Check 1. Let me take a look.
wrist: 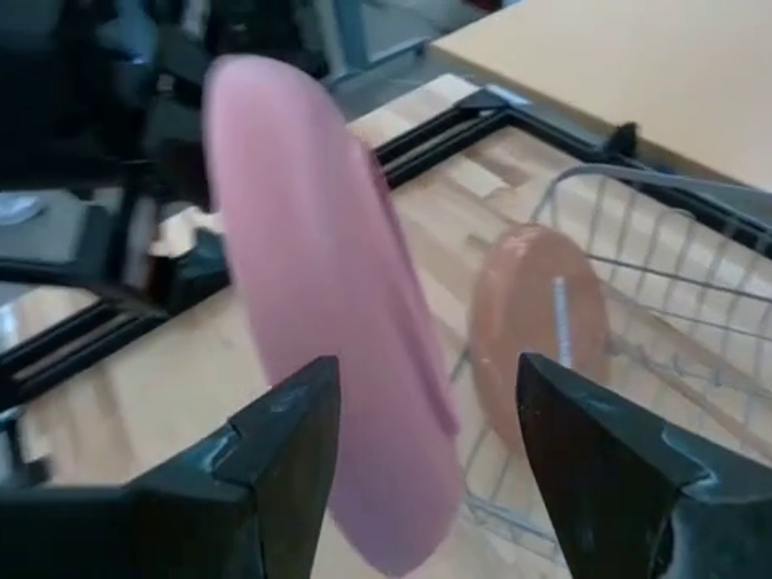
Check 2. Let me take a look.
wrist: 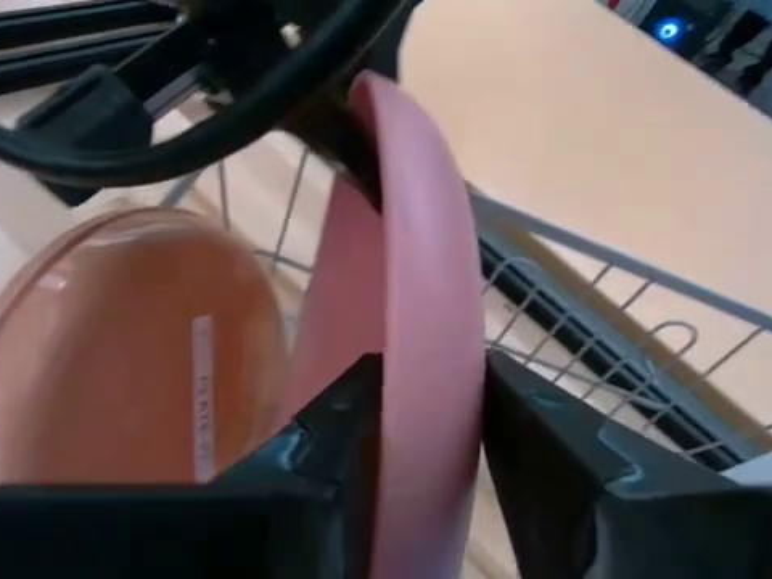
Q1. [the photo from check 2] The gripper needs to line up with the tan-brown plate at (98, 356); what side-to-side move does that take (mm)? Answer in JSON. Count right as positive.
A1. {"right_mm": -97}

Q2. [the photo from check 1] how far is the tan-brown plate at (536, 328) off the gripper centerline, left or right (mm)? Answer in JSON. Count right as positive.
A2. {"right_mm": 98}

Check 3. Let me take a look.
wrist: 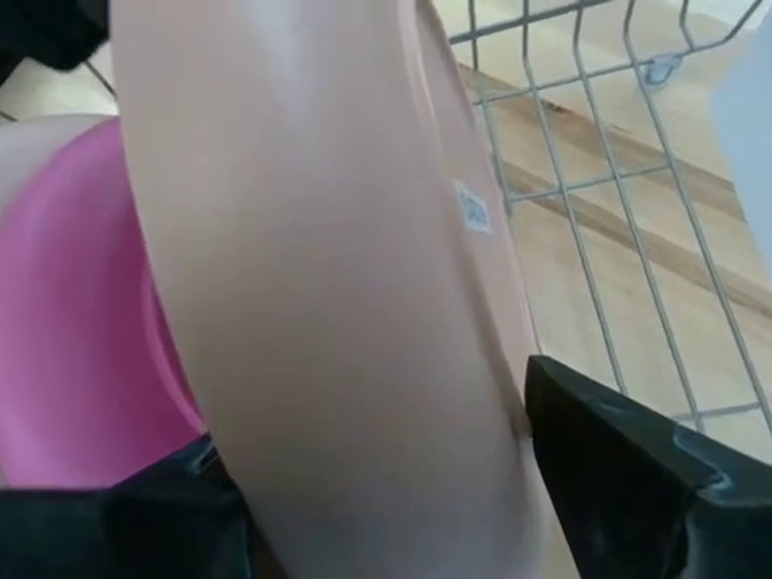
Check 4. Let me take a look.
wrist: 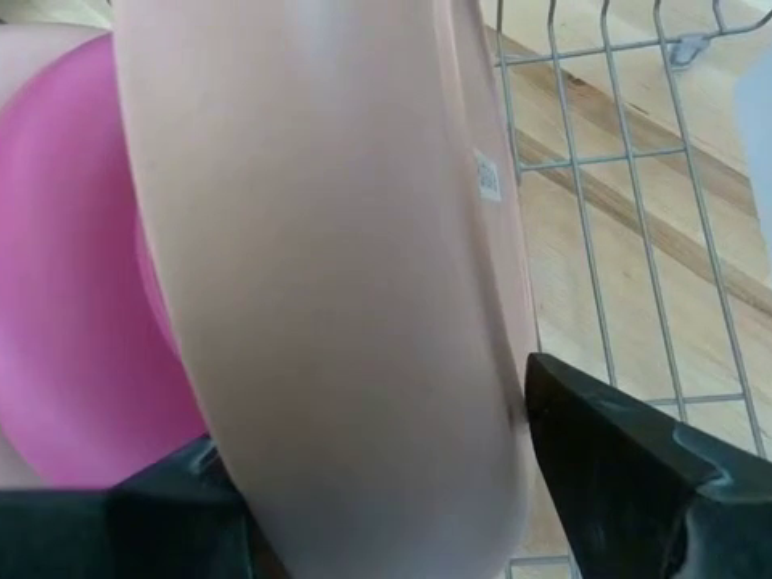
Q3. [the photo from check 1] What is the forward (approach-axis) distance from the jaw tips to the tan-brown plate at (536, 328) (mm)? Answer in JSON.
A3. {"result_mm": 247}

